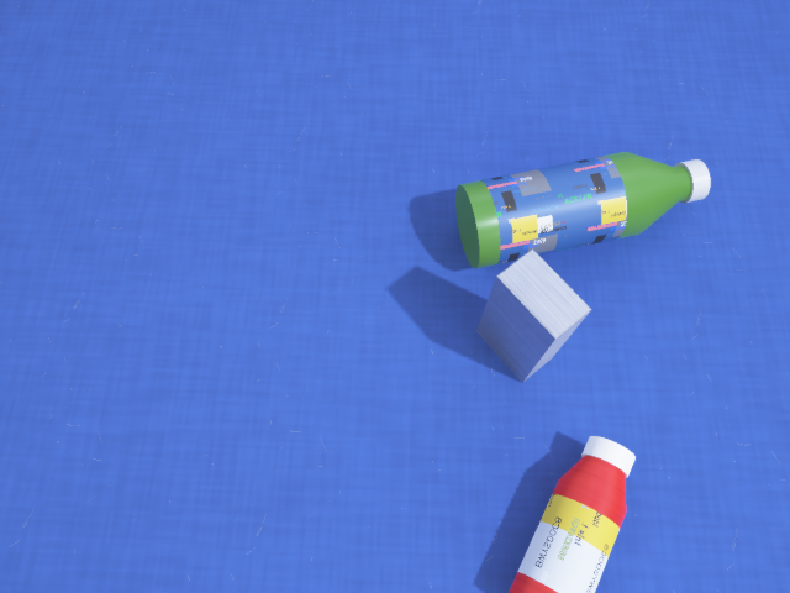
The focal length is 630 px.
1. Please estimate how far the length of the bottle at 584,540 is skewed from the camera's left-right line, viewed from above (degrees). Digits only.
61
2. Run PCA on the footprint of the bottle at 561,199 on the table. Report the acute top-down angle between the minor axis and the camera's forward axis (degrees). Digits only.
13
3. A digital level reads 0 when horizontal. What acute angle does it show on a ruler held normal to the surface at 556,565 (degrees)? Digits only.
69
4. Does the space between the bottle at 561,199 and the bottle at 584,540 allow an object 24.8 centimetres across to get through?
no
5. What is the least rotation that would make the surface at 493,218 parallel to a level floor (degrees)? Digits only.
22
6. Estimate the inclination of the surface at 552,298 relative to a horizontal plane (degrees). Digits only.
0
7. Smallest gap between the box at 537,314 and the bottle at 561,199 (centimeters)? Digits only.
2.5
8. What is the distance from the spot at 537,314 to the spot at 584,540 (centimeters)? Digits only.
13.4
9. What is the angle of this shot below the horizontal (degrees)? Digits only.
68
